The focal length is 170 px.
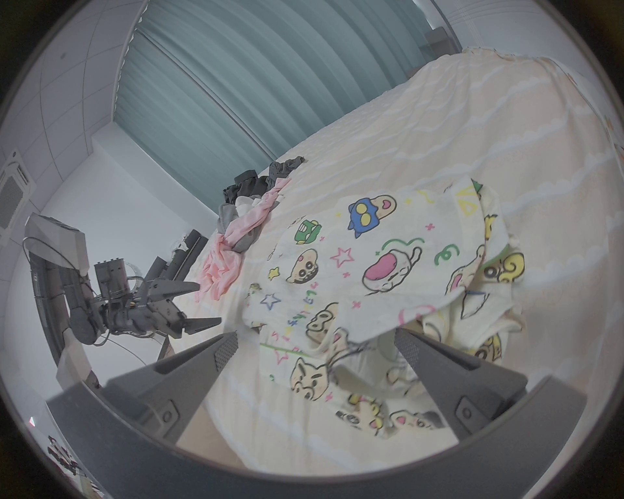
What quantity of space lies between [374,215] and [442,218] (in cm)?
6.2

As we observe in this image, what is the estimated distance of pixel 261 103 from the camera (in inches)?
43.87

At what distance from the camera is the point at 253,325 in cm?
22.4

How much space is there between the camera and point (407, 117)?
0.316 meters

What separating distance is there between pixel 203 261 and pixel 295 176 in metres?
0.686

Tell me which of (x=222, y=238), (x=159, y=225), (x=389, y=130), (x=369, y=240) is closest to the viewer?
(x=369, y=240)

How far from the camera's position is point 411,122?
290mm

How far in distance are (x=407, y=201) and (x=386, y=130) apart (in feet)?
1.163

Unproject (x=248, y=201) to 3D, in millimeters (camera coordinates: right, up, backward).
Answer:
(-216, 166, -547)

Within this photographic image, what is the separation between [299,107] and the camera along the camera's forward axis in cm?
111.0

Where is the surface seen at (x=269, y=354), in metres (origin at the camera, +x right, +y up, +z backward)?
(-0.050, -0.125, -0.178)

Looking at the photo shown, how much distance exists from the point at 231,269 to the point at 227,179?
1926mm

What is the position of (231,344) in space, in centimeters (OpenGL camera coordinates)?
(-4.6, -5.4, -8.4)

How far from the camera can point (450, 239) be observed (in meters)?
0.106

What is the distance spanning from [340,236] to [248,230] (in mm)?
339

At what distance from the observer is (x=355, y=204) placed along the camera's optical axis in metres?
0.176

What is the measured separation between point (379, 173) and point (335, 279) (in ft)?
0.719

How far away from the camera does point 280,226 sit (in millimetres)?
406

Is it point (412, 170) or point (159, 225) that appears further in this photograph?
point (159, 225)

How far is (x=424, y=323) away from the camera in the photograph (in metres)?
0.089

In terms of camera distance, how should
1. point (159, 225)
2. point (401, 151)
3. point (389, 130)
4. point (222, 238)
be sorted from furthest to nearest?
point (159, 225), point (222, 238), point (389, 130), point (401, 151)

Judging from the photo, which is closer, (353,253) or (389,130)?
(353,253)

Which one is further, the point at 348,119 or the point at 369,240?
the point at 348,119
